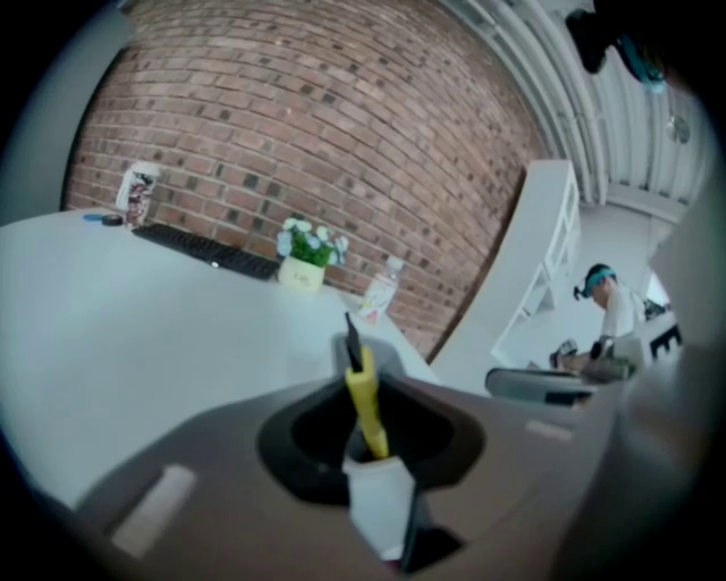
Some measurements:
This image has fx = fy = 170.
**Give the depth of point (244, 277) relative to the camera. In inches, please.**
The range from the camera to point (244, 277) is 13.8 inches.

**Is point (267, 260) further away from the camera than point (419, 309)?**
no

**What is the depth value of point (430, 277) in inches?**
Point (430, 277) sits 29.5 inches from the camera.

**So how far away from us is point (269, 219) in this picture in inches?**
The depth at point (269, 219) is 18.0 inches.

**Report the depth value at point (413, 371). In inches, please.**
Point (413, 371) sits 12.5 inches from the camera.

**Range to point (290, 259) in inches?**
The camera's distance to point (290, 259) comes out to 15.9 inches.

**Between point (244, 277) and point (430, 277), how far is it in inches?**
Measured in 3D, the distance from point (430, 277) to point (244, 277) is 27.8 inches.

